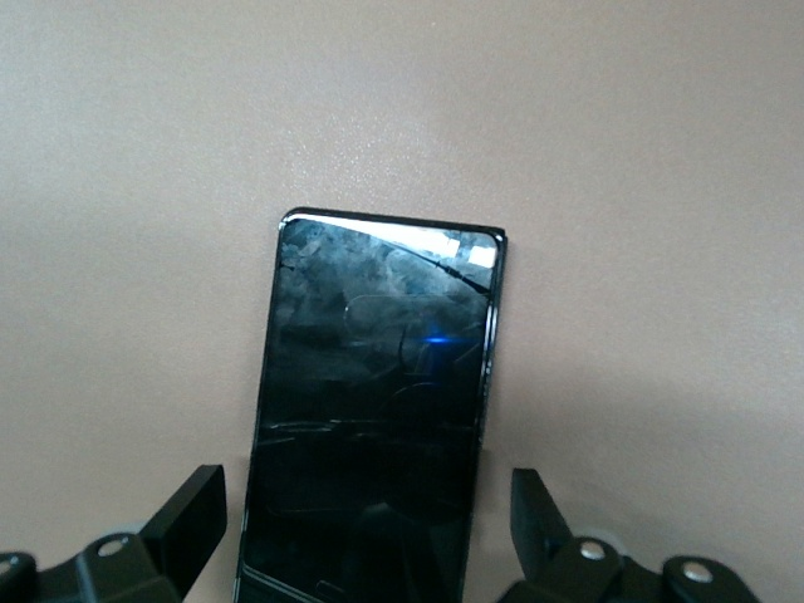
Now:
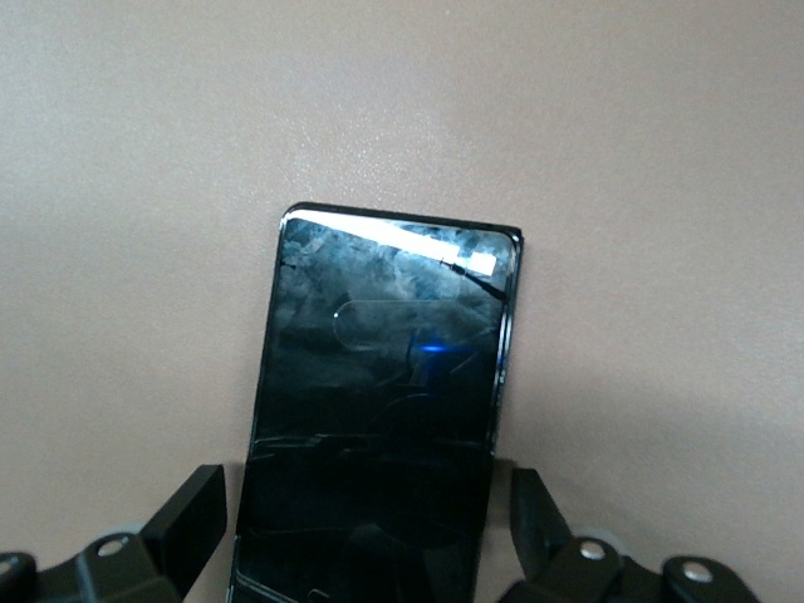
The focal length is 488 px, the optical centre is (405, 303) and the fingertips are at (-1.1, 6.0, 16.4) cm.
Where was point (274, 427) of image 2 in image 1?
[276, 418]
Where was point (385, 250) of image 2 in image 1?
[377, 251]
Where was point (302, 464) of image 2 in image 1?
[303, 453]
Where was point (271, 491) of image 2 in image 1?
[275, 479]
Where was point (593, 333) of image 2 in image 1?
[575, 326]
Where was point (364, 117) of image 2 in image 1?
[356, 125]
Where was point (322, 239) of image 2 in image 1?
[318, 242]
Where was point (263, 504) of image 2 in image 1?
[269, 489]
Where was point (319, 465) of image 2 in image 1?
[319, 454]
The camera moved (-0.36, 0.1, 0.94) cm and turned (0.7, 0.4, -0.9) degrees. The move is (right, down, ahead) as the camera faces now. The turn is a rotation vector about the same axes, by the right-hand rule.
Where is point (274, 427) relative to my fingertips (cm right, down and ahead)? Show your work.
In image 1: (276, 418)
Lens distortion: small
Without the rotation = (276, 418) rotated by (-0.7, -0.4, 0.9) degrees = (270, 422)
Disparity in y = 422 - 427 = -5 px, too small to triangulate
Estimated depth ≈ 14.8 cm
Right of the camera = (x - centre x) * depth / focal length = (274 - 405) * 14.8 / 488 = -4.0 cm
Down from the camera = (y - centre y) * depth / focal length = (427 - 303) * 14.8 / 488 = 3.8 cm
Offset = (right, down, depth) - fingertips = (-4.0, 3.8, 14.8) - (-1.1, 6.0, 16.4) = (-2.9, -2.2, -1.6) cm
Between the fingers? no
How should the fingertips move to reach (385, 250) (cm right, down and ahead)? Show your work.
In image 1: (377, 251)
Lens distortion: small, but the shift is too small to rely on once the turn is undone
Estimated depth ≈ 14.6 cm
Right of the camera = (x - centre x) * depth / focal length = (385 - 405) * 14.6 / 488 = -0.6 cm
Down from the camera = (y - centre y) * depth / focal length = (250 - 303) * 14.6 / 488 = -1.6 cm
Offset = (right, down, depth) - fingertips = (-0.6, -1.6, 14.6) - (-1.1, 6.0, 16.4) = (0.5, -7.6, -1.8) cm
Between the fingers? no
